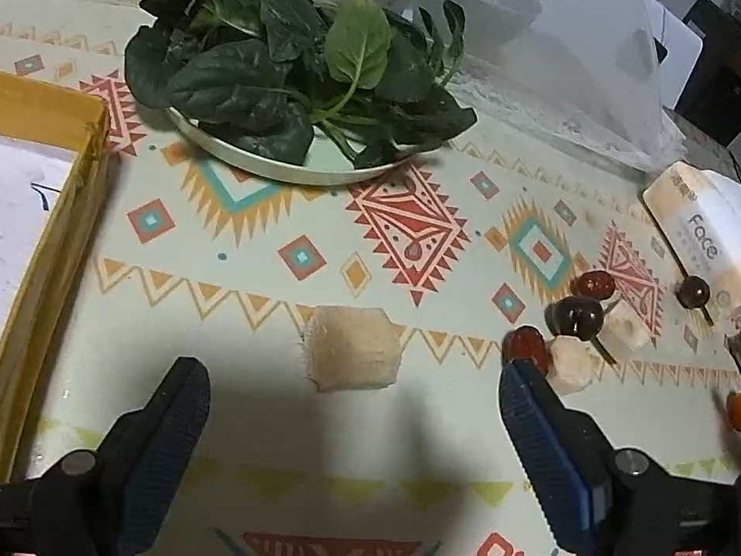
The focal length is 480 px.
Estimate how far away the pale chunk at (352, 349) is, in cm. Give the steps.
Actual size ≈ 3.0 cm
Edge pixels: (350, 308), (354, 388)
Size in the image = sqrt((354 - 350)^2 + (388 - 308)^2) = 80 px
Distance = focal length * actual size / size in the image = 480 * 3.0 / 80 = 18.0 cm
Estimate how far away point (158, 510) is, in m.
0.075
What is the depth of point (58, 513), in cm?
5.7
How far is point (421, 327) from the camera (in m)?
0.222
